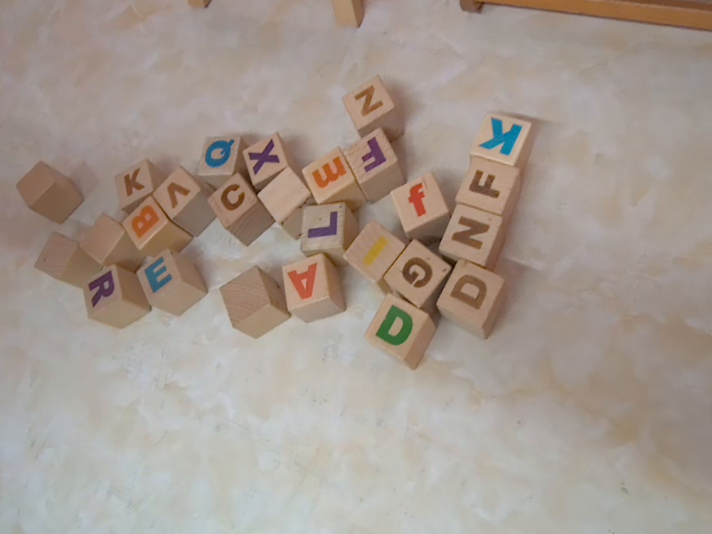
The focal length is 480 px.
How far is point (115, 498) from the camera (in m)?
0.327
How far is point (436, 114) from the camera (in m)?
0.343
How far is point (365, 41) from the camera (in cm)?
37.7
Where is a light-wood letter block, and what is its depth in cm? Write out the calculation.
Location: (255, 303)
Opposite edges: (237, 276), (271, 329)
Span in the image = √((271 − 237)² + (329 − 276)²) = 63 px
Physical span ≈ 3.9 cm
Distance = focal length × physical span ÷ span in the image = 480 × 3.9 ÷ 63 = 29.7 cm
